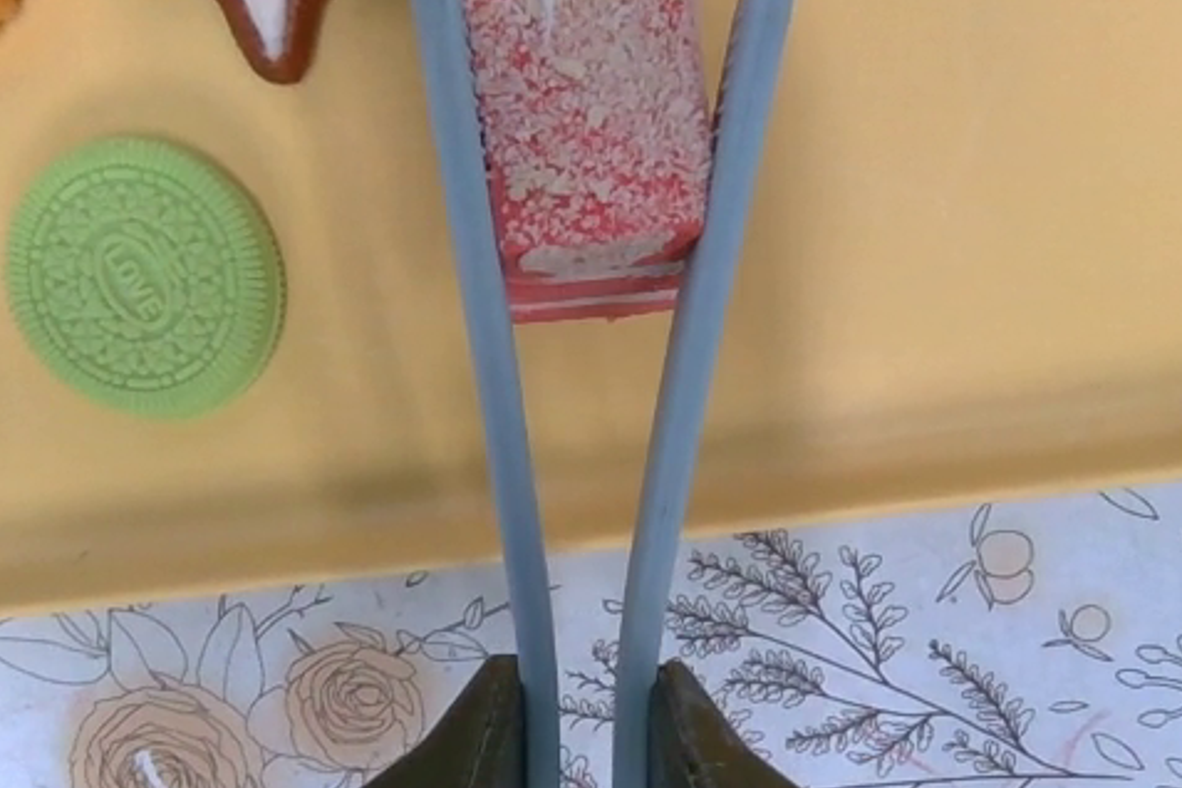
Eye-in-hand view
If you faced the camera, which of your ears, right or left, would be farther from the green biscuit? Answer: left
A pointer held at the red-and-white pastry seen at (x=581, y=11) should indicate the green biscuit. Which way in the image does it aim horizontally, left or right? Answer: left
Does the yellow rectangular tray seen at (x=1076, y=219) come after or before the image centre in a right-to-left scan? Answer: before
